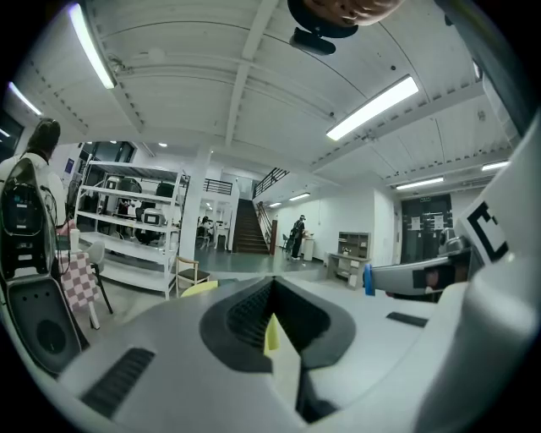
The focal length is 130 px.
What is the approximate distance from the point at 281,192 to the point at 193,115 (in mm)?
3938

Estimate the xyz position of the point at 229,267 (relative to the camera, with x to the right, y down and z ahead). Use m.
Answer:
(-0.857, 1.045, 2.404)

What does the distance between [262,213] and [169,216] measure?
410.9cm

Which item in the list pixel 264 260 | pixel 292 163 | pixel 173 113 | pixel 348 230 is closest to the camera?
pixel 173 113

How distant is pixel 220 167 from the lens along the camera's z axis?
6.836 metres

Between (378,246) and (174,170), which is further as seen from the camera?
(378,246)

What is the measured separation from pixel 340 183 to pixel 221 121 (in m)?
3.246

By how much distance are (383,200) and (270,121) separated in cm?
330.9

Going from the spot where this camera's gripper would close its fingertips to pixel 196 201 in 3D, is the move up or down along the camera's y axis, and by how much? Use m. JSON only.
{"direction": "up", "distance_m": 0.300}

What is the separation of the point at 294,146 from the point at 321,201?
7.665ft

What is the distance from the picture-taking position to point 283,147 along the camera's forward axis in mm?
2388

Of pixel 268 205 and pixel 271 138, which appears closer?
pixel 271 138

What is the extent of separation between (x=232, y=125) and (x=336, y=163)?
2298mm

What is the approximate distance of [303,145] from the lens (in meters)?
2.222

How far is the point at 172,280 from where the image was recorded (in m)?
1.587

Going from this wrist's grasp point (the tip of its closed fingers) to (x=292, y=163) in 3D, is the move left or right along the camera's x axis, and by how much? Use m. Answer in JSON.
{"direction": "right", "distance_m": 0.446}

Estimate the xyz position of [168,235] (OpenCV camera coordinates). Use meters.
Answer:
(-1.353, 0.255, 1.394)

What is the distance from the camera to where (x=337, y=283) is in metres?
2.614

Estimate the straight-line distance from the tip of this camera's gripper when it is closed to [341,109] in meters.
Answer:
2.097

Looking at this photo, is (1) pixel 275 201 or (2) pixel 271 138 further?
(1) pixel 275 201

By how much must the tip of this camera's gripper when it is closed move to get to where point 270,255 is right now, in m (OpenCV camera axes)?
(-0.066, 1.242, 3.925)

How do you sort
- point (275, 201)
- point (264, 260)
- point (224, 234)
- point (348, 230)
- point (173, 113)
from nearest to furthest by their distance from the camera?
1. point (173, 113)
2. point (348, 230)
3. point (264, 260)
4. point (224, 234)
5. point (275, 201)

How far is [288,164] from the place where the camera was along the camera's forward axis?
2690 millimetres

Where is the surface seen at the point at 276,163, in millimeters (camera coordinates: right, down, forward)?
(106, -1121, 2593)

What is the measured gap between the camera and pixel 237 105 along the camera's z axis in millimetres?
1333

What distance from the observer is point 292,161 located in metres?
2.730

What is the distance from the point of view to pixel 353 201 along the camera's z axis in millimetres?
2993
